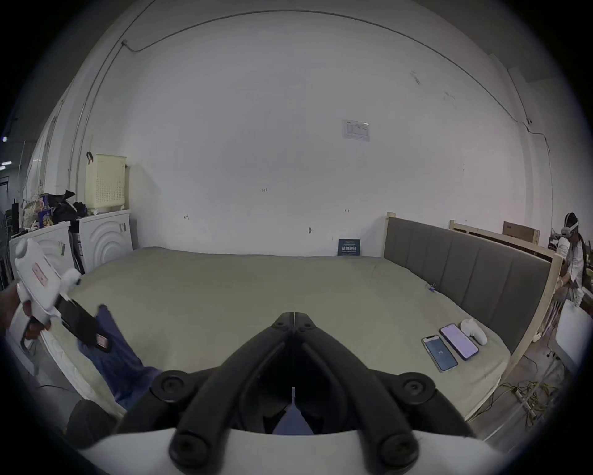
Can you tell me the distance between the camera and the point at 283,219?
49.31 inches

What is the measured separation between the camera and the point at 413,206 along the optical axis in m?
1.26

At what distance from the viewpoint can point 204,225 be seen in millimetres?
1233

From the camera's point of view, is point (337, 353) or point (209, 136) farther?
point (209, 136)

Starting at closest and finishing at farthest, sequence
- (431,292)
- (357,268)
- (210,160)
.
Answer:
(431,292) < (357,268) < (210,160)

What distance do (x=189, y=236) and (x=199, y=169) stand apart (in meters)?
0.54

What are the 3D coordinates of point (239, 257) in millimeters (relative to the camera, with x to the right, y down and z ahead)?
(-404, 135, 1184)

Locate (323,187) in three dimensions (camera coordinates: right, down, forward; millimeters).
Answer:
(195, -360, 1222)

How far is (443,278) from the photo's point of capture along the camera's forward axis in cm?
59.7

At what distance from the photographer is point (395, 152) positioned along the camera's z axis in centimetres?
117.2

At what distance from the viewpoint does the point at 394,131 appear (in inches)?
44.65

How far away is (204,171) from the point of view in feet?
3.80

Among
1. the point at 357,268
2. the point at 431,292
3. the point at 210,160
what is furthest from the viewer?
the point at 210,160

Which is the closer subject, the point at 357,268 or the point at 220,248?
the point at 357,268

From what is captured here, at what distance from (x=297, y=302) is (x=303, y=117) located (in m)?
1.24

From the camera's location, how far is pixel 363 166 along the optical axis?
3.928ft

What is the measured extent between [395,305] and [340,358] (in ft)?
2.24

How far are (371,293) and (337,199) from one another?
749mm

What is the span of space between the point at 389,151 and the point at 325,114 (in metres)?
0.58

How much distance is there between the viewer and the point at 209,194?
3.913 feet

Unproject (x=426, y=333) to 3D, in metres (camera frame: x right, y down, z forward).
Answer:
(0.422, 0.312, 0.415)

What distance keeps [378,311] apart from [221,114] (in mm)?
1603

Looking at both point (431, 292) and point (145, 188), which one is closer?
point (431, 292)
